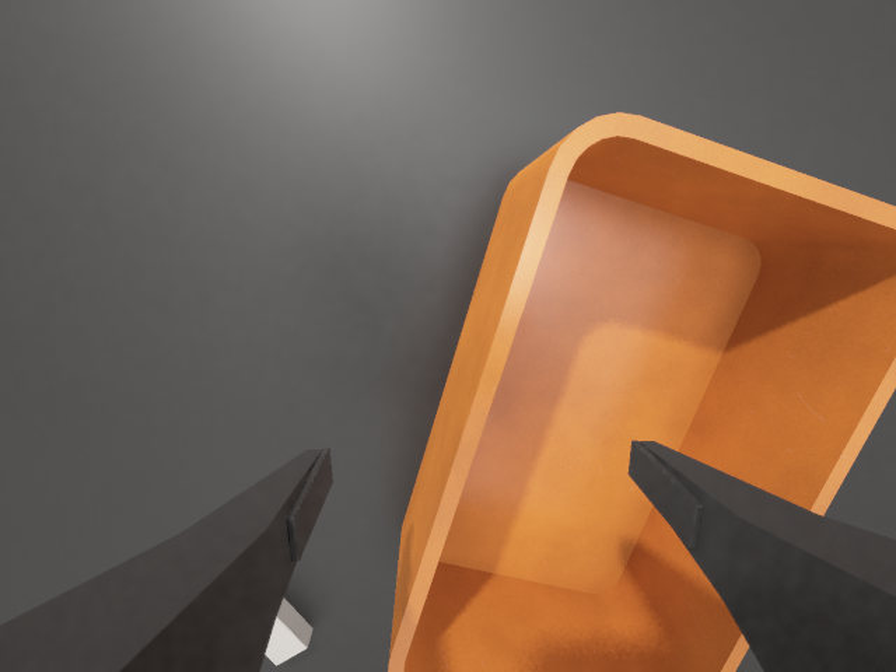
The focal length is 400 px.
> How much must you move, and which ways, to put your fingers on the bin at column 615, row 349 in mm? No need to be exact. Use a full sentence.
The TCP reaches the bin after a tool-frame translation of 63 millimeters to the right, 8 millimeters up and 71 millimeters forward.
> The surface at column 202, row 137, relative to the gripper: left side or right side? Use a full sentence.
Relative to my fingers, the surface at column 202, row 137 is on my left.
> The surface at column 154, row 136, left or right of the fingertips, and how much in mm? No need to be exact. Use a full sentence.
For the fingers to line up with the surface at column 154, row 136, the hand should shift 110 millimeters to the left.
> fingertips to the surface at column 49, row 296 under 380 millimeters?
Yep
